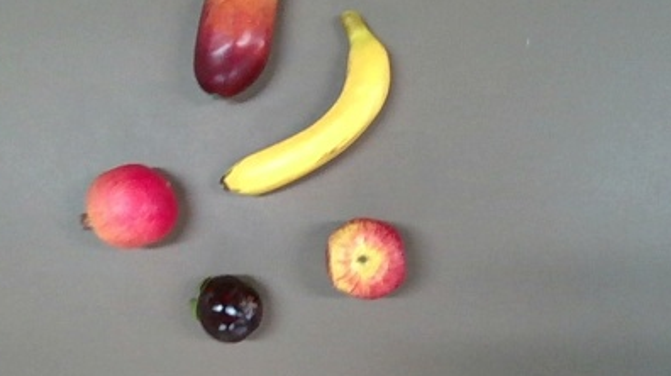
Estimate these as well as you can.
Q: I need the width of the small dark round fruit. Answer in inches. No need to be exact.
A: Around 2 inches.
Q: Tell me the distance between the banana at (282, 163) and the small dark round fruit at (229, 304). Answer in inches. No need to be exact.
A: Around 5 inches.
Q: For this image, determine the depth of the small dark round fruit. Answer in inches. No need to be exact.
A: Around 23 inches.
